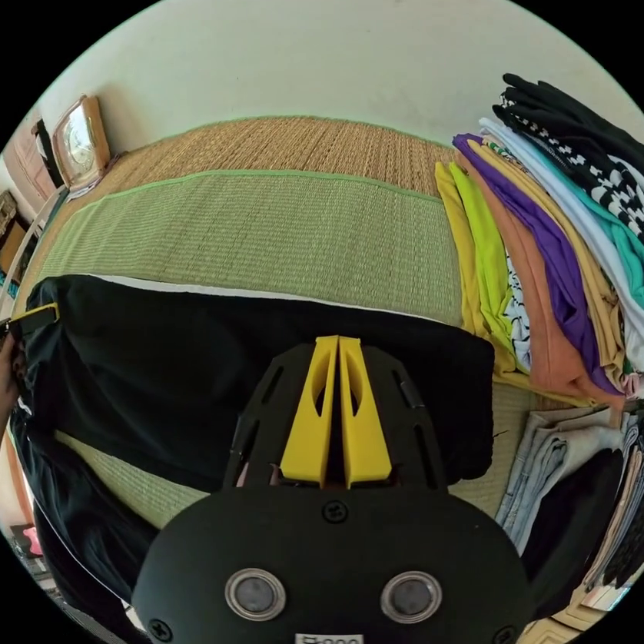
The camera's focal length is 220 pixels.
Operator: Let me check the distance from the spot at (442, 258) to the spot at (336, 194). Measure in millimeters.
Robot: Around 148 millimeters.
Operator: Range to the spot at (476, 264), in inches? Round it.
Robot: Around 7 inches.
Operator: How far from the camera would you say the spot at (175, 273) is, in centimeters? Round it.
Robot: Around 21 centimeters.
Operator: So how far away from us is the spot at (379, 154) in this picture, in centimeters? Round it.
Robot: Around 29 centimeters.
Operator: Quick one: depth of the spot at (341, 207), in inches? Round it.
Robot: Around 9 inches.
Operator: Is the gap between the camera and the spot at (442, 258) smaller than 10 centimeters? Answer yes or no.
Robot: No.
